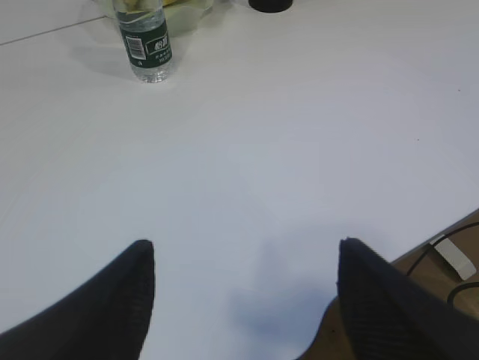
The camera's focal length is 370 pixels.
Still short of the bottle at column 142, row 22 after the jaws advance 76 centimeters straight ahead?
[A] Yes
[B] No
[B] No
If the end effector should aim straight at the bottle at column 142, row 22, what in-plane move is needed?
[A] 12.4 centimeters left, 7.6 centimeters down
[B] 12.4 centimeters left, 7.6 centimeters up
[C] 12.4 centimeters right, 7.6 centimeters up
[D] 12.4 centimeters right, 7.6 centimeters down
[B] 12.4 centimeters left, 7.6 centimeters up
